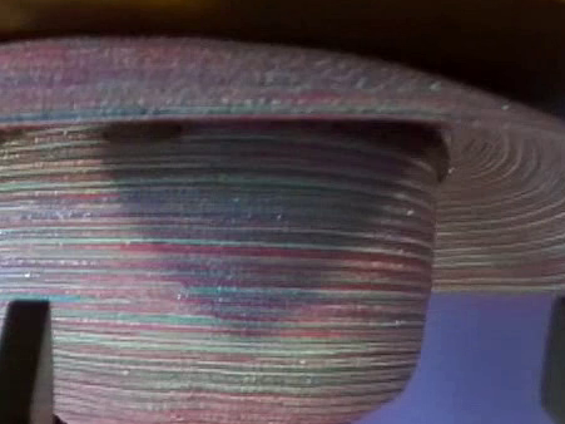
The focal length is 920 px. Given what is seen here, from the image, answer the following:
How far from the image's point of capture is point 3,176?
0.292 meters

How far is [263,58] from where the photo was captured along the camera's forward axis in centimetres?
23.3

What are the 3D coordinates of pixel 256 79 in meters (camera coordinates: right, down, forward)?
(-0.007, -0.032, 0.226)

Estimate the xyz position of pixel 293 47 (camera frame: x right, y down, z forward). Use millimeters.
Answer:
(2, -44, 252)

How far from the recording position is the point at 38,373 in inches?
4.98

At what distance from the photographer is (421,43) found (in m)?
0.251

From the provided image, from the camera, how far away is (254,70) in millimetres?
228

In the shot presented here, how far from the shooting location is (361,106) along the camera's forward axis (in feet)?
0.749

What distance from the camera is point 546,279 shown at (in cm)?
44.2

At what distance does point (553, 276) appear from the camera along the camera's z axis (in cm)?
43.6

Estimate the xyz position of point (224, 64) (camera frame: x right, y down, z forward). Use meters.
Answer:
(-0.015, -0.036, 0.228)

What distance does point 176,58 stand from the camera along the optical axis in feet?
0.748
